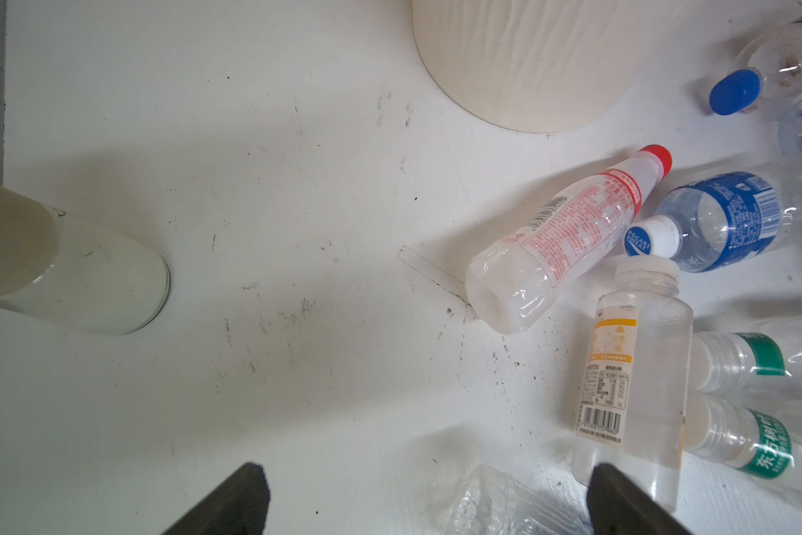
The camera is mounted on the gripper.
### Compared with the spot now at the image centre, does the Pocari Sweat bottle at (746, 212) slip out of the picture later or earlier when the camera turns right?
Later

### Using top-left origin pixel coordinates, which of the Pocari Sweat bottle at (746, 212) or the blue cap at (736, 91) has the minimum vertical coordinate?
The blue cap

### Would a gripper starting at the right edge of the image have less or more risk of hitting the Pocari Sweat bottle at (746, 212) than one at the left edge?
More

